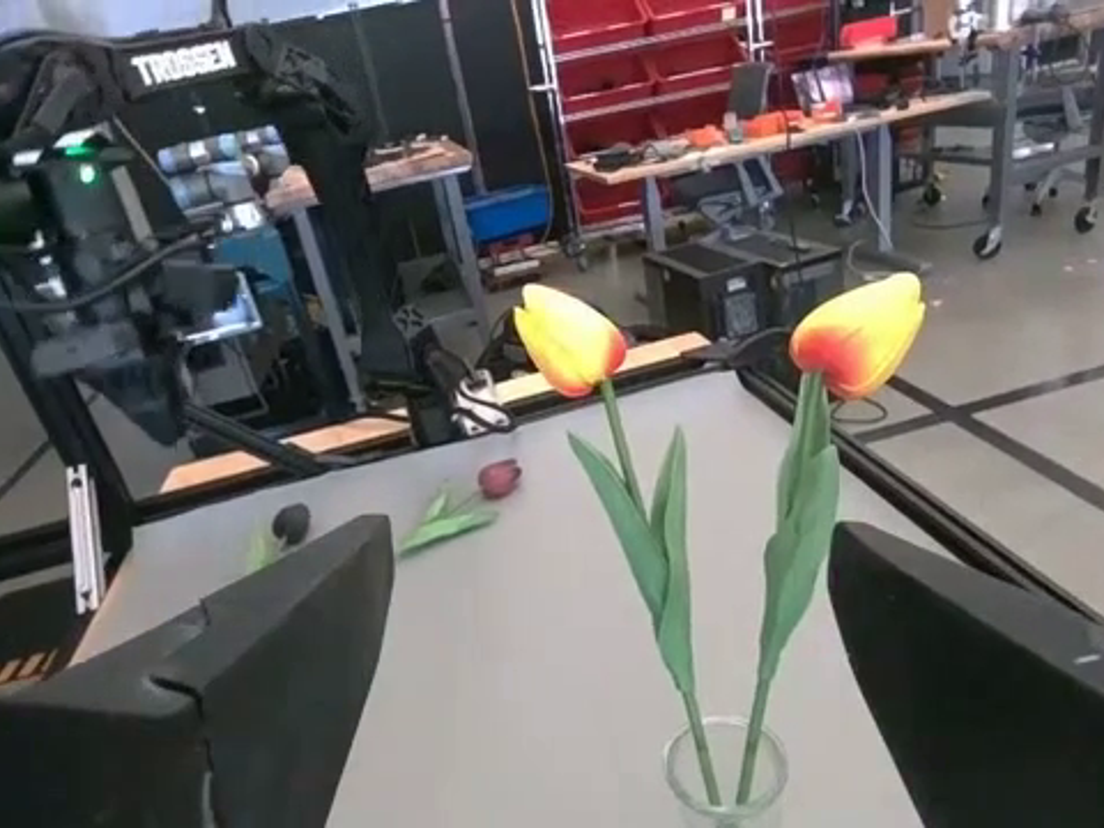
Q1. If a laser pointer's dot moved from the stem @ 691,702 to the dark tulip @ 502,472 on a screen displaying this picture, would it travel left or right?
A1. left

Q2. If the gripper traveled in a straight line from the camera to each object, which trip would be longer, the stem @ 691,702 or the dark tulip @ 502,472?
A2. the dark tulip

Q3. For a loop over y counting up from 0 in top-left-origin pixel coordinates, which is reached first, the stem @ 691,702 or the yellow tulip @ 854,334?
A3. the yellow tulip

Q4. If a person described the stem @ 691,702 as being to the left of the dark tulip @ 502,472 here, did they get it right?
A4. no

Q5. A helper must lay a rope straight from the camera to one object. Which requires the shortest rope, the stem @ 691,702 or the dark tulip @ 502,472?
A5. the stem

